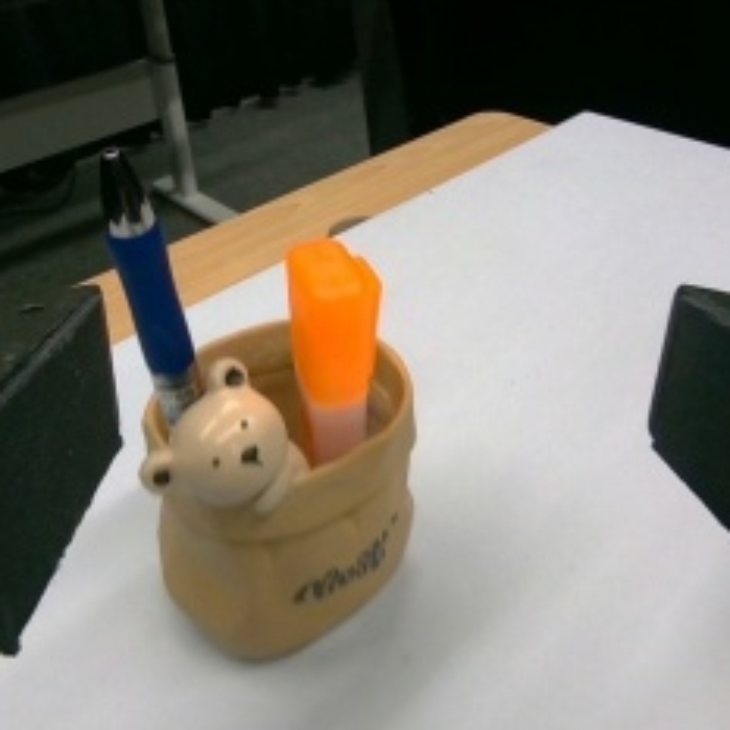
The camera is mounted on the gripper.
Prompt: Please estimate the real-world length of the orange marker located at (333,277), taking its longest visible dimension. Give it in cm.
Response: About 5.7 cm

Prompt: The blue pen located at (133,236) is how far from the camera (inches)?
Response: About 5.3 in

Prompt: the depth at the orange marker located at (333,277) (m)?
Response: About 0.157 m

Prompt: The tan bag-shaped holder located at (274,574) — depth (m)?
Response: About 0.187 m

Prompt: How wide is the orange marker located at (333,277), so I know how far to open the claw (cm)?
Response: About 1.9 cm

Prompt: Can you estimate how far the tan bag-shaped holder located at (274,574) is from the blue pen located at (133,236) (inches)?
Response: About 4.0 in

